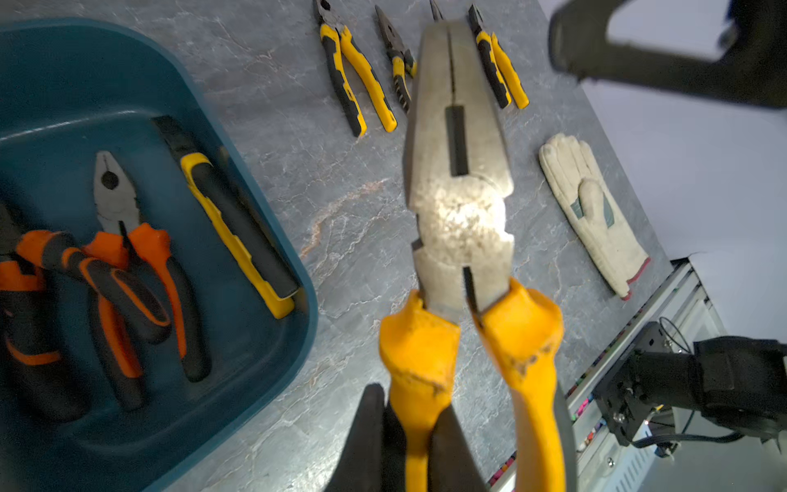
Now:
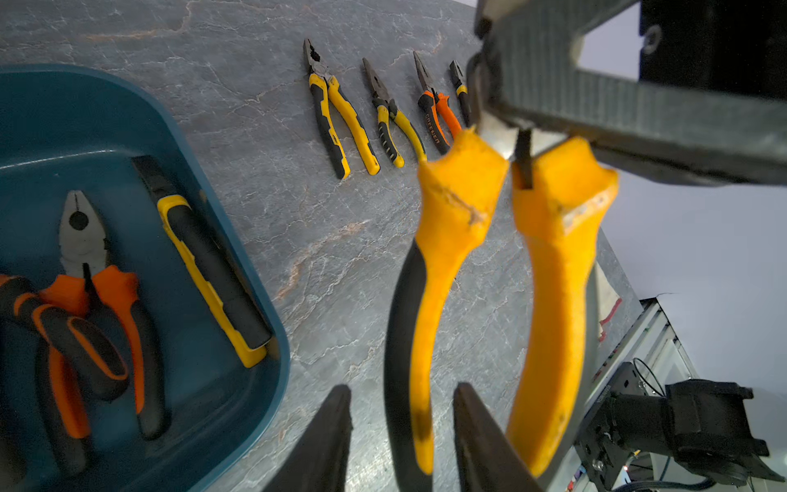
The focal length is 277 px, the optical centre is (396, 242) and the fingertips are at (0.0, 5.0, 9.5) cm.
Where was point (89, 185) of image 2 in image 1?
[115, 146]
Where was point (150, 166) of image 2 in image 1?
[170, 125]
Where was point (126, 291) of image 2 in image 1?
[160, 247]
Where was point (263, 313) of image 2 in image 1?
[290, 265]
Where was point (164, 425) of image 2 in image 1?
[206, 369]
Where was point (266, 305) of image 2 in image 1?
[292, 258]
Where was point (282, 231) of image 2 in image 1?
[302, 191]
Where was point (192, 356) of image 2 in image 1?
[226, 306]
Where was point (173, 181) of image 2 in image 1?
[193, 140]
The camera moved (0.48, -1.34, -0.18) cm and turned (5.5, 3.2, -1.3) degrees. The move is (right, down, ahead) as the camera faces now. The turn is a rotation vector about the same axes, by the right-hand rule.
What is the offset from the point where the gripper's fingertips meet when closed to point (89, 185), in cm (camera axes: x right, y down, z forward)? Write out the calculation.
In image 1: (115, 146)
Lens distortion: small, but non-square pixels can throw off triangulation
Depth ≈ 20.4 cm
Right of the camera ≈ -22.8 cm
Down from the camera ≈ -3.9 cm
From the fingertips = (right, down, depth) − fingertips = (-22.8, -3.9, 20.4) − (0.0, 5.0, 9.5) = (-22.8, -8.9, 10.9) cm
Between the fingers? no
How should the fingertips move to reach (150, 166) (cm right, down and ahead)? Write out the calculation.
In image 1: (170, 125)
Lens distortion: small, but non-square pixels can throw off triangulation
Depth ≈ 21.3 cm
Right of the camera ≈ -19.0 cm
Down from the camera ≈ -5.5 cm
From the fingertips = (right, down, depth) − fingertips = (-19.0, -5.5, 21.3) − (0.0, 5.0, 9.5) = (-19.0, -10.5, 11.8) cm
Between the fingers? no
